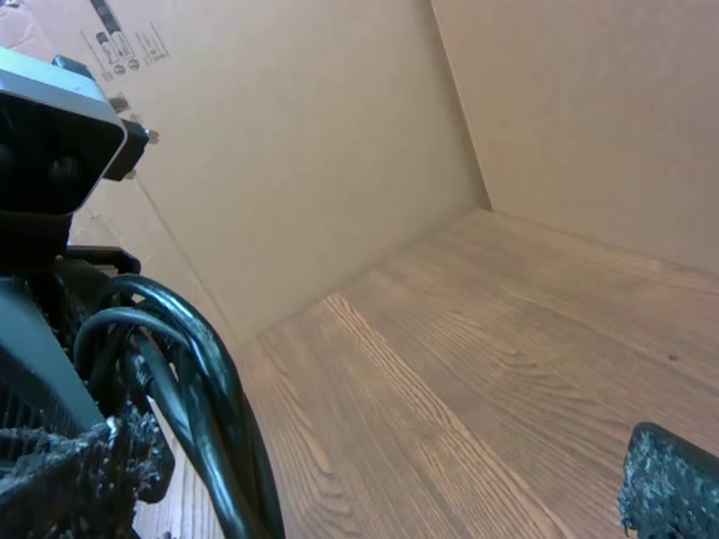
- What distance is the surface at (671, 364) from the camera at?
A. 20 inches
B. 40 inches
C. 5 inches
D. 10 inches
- A
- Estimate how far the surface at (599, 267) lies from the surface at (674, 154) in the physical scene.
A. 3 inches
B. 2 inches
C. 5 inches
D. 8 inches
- D
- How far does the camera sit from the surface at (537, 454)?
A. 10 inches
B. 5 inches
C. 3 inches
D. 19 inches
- D
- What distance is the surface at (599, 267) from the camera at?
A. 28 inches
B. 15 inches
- A
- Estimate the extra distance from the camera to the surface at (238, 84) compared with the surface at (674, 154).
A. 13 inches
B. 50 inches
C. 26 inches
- A
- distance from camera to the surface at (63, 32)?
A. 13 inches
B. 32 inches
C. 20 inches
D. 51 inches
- B
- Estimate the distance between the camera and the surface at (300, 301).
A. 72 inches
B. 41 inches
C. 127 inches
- B
